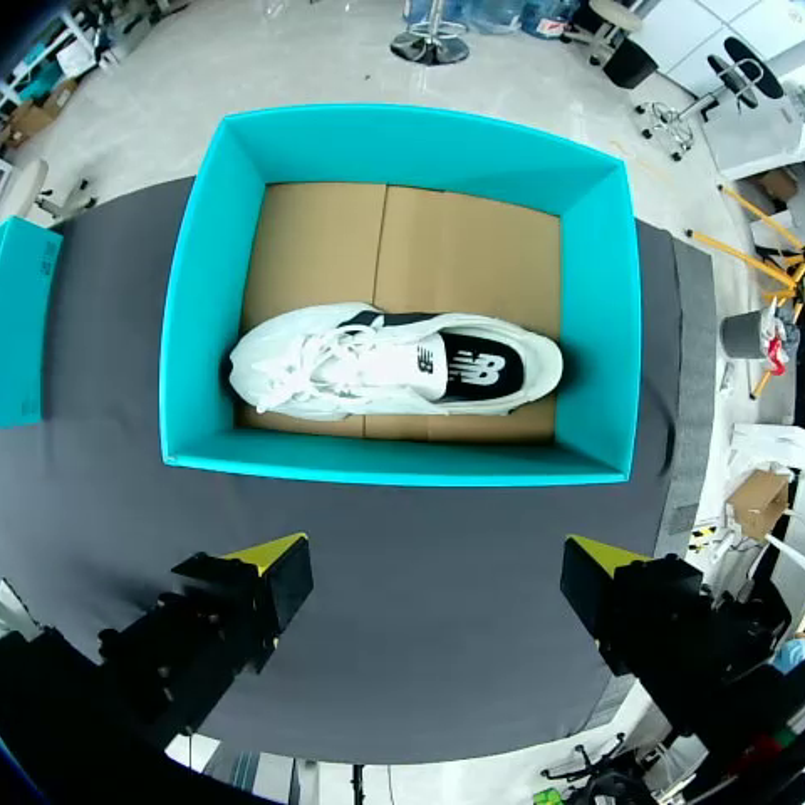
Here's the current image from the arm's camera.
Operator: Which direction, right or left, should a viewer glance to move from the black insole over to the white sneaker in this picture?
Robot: left
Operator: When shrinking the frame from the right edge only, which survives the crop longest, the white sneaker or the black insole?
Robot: the white sneaker
